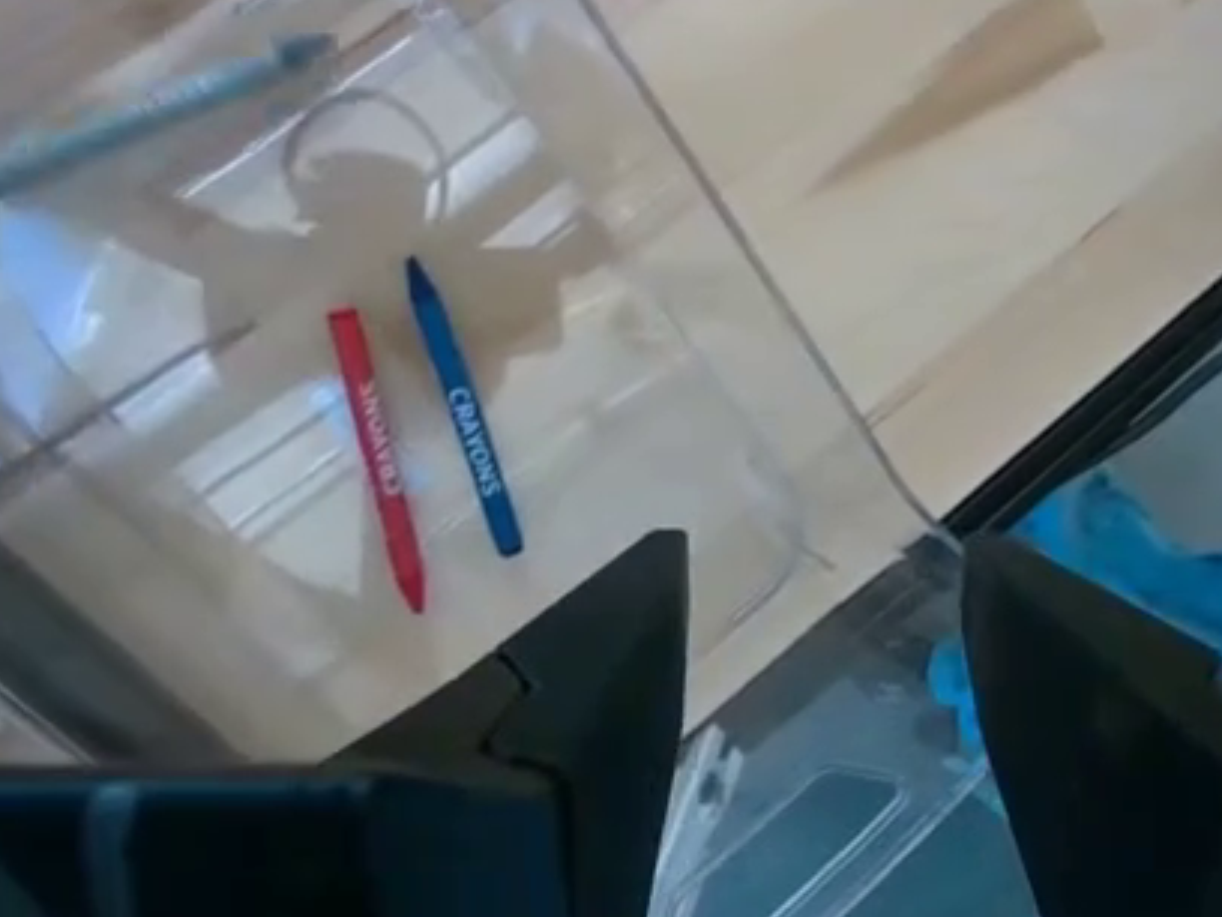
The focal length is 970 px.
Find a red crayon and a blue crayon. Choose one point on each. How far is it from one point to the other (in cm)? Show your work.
Red crayon: at (375, 454), depth ≈ 27.3 cm
Blue crayon: at (471, 442), depth ≈ 28.0 cm
Difference in the image plane ≈ 2.5 cm
Depth difference = 28.0 − 27.3 = 0.7 cm
Total distance = √(difference in the image plane² + depth difference²) = √(2.5² + 0.7²) = 2.6 cm
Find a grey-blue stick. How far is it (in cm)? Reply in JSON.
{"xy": [151, 112], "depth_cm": 24.0}
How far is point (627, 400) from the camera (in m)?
0.299
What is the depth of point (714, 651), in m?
0.328
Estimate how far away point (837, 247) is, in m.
0.314
